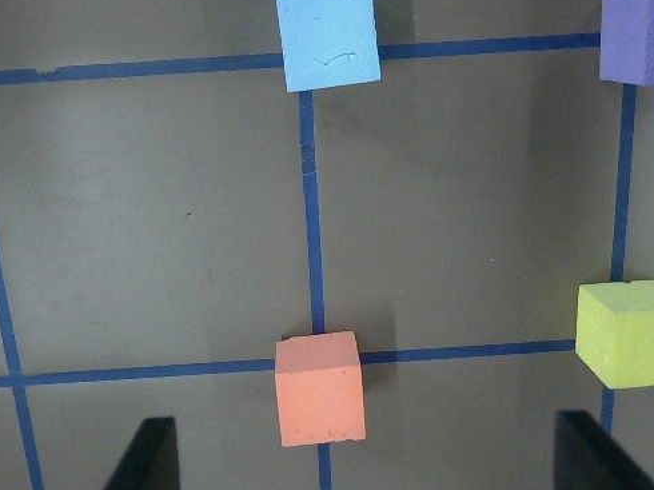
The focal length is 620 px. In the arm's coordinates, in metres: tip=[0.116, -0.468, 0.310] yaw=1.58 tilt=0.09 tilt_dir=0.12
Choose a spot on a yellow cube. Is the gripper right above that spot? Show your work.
Yellow cube: pixel (637, 334)
Spot straight below the gripper: (329, 205)
Offset right in the image ≈ 0.213 m
Offset up in the image ≈ -0.087 m
Image right, in the arm's axes = (cos(yaw), sin(yaw)) = (cos(1.58), sin(1.58)) = (-0.009, 1.000)
Image up, in the arm's axes = (-sin(yaw), cos(yaw)) = (-1.000, -0.009)
Move = offset right × image right + offset up × image up = 0.213 × (-0.009, 1.000) + (-0.087) × (-1.000, -0.009) = (0.085, 0.214) m
New position = tip + move = (0.116, -0.468) + (0.085, 0.214) = (0.201, -0.254) m
Distance to move = √(0.085² + 0.214²) = 0.230 m
Lined up (within 0.02 m)? 0.230 ≥ 0.02, so no
